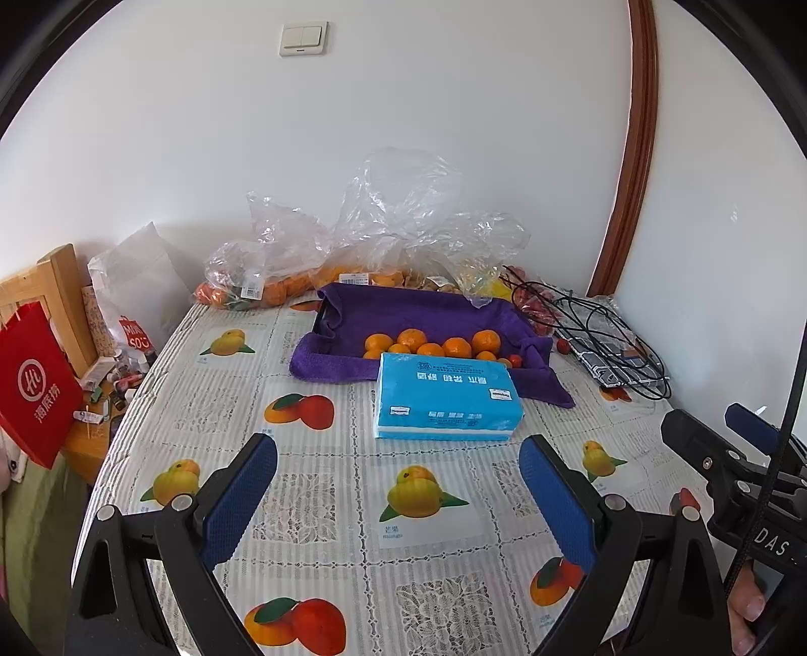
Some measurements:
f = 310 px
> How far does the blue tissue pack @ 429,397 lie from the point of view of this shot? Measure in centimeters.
It's 31 cm away.
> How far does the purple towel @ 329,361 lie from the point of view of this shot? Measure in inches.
It's about 15 in away.
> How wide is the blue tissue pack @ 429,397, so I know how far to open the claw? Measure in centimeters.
About 9 cm across.
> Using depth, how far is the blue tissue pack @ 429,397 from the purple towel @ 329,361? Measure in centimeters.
Somewhere around 14 cm.
